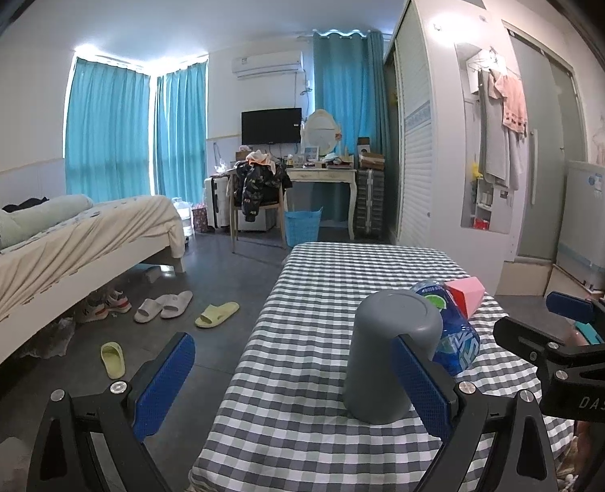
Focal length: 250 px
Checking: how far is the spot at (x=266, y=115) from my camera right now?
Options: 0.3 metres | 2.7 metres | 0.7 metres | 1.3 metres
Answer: 2.7 metres
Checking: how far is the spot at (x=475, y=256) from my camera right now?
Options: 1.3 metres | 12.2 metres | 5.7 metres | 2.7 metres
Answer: 1.3 metres
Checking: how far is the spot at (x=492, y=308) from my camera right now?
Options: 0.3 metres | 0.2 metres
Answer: 0.3 metres
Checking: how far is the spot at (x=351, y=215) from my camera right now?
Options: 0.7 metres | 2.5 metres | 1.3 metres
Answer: 2.5 metres
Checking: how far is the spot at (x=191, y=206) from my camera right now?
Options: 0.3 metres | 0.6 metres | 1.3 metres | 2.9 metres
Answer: 2.9 metres
